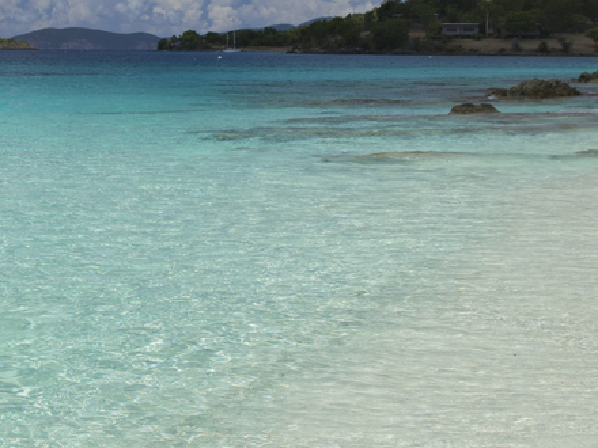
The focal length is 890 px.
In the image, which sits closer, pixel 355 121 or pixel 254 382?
pixel 254 382

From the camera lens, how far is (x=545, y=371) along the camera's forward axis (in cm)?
524

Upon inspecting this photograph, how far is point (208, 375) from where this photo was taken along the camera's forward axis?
16.7 ft

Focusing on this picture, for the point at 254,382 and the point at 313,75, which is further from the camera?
the point at 313,75

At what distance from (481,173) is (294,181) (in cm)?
285

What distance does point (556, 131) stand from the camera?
20759 mm

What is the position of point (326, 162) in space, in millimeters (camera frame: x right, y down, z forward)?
(421, -1039, 14873)

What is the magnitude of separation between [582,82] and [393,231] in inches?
1718

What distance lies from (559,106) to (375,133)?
38.4 ft

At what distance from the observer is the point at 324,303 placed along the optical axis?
6.61 m

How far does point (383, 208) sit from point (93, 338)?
538 centimetres

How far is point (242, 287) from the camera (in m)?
7.00

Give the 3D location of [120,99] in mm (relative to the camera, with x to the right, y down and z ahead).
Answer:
(-7124, -4944, 34502)

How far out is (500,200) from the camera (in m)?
11.1

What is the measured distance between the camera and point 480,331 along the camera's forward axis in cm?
598

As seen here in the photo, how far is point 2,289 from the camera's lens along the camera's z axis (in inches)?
263

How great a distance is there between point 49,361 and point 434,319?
258cm

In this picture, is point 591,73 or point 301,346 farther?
point 591,73

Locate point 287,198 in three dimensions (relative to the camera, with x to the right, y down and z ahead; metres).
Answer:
(-0.17, -0.32, 11.14)

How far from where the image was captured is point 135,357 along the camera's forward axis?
5.34m

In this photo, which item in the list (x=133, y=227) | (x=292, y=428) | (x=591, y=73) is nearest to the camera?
(x=292, y=428)

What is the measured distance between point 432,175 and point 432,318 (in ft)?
23.1

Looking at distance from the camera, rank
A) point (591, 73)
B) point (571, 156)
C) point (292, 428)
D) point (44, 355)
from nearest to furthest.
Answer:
point (292, 428), point (44, 355), point (571, 156), point (591, 73)
